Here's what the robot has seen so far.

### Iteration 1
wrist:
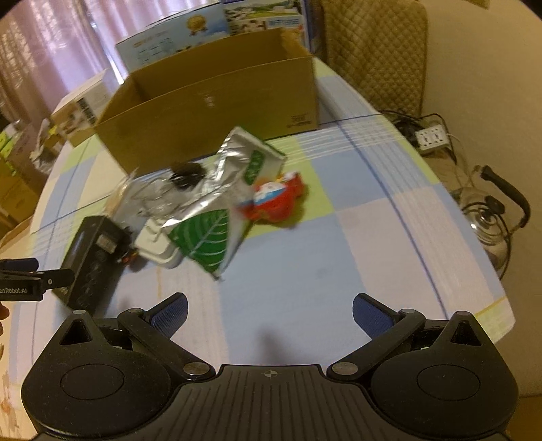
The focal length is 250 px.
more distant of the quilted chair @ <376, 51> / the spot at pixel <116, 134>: quilted chair @ <376, 51>
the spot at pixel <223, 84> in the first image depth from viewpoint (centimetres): 28.4

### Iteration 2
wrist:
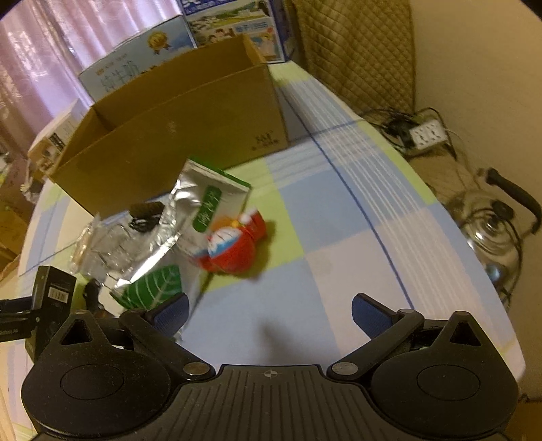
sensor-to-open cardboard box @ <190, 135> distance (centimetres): 28.0
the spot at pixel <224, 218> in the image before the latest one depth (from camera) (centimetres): 26.9

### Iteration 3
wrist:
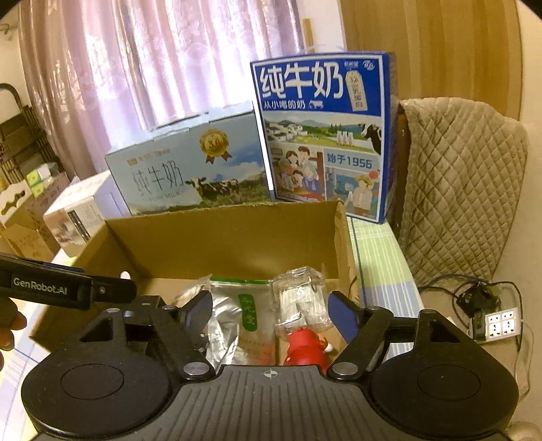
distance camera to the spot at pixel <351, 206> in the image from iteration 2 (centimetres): 26.3
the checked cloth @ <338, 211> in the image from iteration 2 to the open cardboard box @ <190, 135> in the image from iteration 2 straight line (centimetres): 19.5
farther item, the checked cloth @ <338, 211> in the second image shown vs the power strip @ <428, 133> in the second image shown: power strip
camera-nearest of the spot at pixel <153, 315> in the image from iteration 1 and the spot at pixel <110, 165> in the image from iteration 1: spot at pixel <153, 315> in the image from iteration 1
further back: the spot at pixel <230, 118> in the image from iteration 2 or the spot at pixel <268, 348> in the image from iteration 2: spot at pixel <230, 118> in the image from iteration 2
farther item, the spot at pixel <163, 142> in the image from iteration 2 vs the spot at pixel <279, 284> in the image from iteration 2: spot at pixel <163, 142> in the image from iteration 2
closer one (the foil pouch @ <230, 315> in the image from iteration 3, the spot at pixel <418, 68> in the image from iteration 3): foil pouch @ <230, 315> in the image from iteration 3
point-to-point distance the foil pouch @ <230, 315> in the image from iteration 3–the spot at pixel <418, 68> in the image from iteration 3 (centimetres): 53.6
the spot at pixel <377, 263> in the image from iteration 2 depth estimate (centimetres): 22.3
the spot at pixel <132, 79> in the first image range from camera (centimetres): 39.8
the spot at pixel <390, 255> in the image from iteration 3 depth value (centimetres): 35.4
